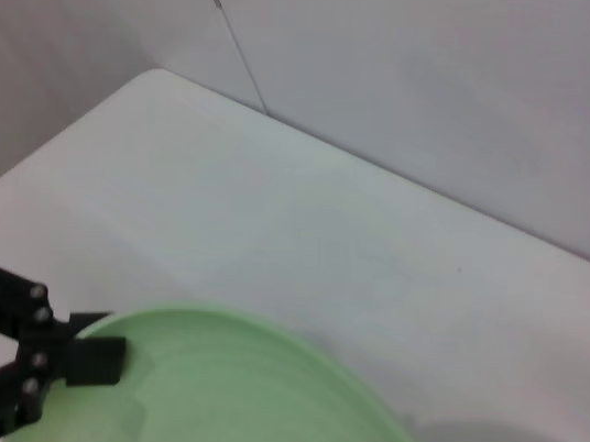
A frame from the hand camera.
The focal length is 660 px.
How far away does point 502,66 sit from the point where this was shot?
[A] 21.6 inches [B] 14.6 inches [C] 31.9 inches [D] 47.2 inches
[B] 14.6 inches
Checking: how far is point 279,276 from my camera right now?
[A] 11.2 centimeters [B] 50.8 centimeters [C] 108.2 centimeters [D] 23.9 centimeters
[B] 50.8 centimeters
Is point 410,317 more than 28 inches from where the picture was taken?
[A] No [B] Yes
[A] No
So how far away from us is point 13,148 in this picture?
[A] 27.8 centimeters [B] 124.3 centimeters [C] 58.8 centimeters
[B] 124.3 centimeters
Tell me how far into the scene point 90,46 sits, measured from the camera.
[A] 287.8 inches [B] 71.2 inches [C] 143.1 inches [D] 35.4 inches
[D] 35.4 inches
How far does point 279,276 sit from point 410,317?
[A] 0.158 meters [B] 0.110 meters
[B] 0.110 meters
